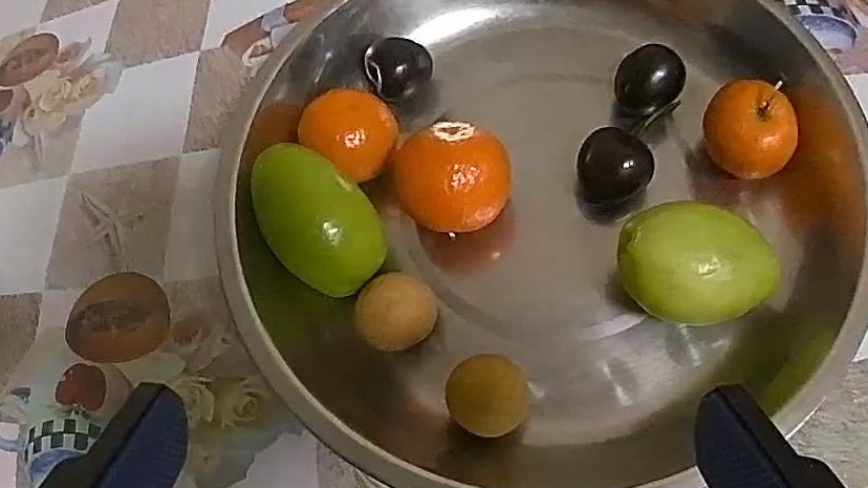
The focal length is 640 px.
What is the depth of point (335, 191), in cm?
20.8
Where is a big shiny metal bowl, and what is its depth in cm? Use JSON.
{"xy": [523, 17], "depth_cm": 27.5}
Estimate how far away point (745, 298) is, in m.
0.181
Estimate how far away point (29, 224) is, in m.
0.269
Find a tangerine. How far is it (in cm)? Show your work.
Position in the image: (448, 168)
Edge pixels: (393, 176), (510, 176)
Span in pixels = 510 - 393 = 117 px
True span ~ 3.9 cm
Depth = focal length * true span / span in pixels = 640 * 3.9 / 117 = 21.3 cm
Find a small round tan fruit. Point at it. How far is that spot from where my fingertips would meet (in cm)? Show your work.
Where the fingertips would meet: pixel (441, 388), depth ~ 12.9 cm
Small round tan fruit: pixel (395, 311), depth ~ 20.2 cm
Forward = object depth - fingertip depth = 20.2 - 12.9 = 7.3 cm
Right of the fingertips ~ -1.4 cm
Down from the fingertips ~ -0.5 cm
Distance = sqrt(forward**2 + right**2 + down**2) = sqrt(7.3**2 + (-1.4)**2 + (-0.5)**2) = 7.4 cm
